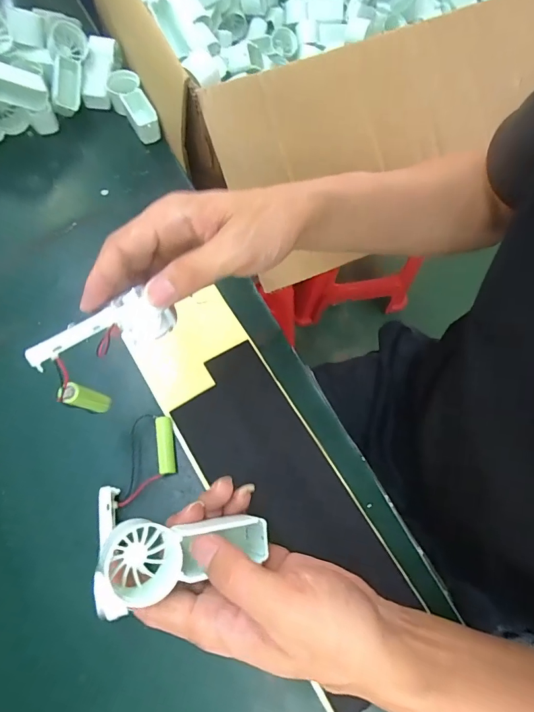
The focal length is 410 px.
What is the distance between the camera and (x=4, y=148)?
49.3 cm

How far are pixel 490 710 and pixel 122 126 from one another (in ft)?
2.12

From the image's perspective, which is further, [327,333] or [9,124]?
[327,333]

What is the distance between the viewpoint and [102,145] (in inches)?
19.91

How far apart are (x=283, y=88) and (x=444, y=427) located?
372mm

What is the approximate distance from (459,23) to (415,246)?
9.74 inches

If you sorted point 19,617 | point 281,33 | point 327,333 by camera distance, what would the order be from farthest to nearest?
point 327,333 > point 281,33 > point 19,617

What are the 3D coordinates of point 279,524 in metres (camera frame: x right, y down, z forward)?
(0.011, 0.153, 0.373)

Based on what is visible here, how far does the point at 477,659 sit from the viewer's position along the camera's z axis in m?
0.24

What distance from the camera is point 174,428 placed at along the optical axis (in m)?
0.37

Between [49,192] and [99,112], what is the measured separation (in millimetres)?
135

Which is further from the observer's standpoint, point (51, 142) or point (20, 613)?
point (51, 142)

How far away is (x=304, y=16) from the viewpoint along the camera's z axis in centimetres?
70.8

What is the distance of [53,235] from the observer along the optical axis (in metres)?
0.46

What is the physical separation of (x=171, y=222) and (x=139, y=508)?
0.24 metres

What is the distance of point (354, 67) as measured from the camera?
40.2cm

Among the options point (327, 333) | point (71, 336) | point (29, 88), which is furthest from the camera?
point (327, 333)

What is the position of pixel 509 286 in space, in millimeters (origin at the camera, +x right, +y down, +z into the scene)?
(183, -53, 311)

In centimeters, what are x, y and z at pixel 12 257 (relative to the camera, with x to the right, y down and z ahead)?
(-27.8, -10.8, 44.9)

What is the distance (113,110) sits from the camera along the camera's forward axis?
53.4cm

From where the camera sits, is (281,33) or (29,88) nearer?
(29,88)

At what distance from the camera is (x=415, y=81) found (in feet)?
1.40

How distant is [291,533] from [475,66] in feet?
1.69
